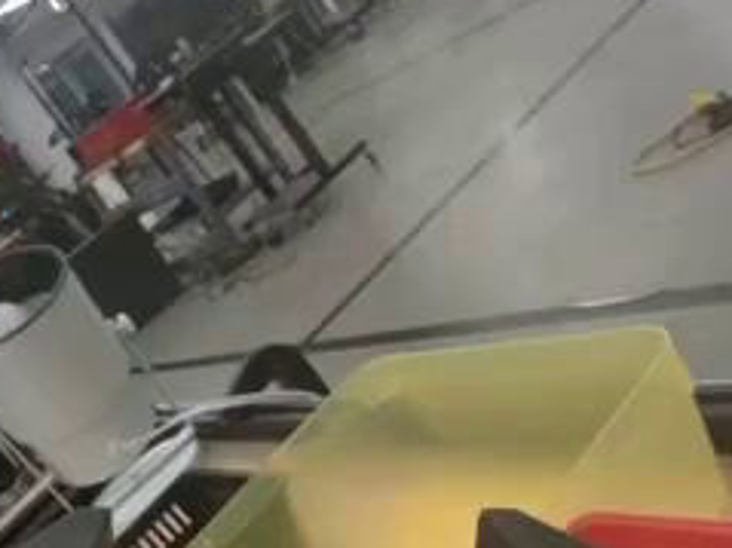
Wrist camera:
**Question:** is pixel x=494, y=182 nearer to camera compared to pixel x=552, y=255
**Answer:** No.

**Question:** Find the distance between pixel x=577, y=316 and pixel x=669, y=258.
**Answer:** 0.8 feet.

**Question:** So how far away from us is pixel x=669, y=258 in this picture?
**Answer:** 8.5 feet.

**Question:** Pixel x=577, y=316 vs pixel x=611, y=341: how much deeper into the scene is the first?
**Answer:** 7.2 feet.

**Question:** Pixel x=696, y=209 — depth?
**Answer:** 9.0 feet.

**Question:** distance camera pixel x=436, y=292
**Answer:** 10.7 feet.

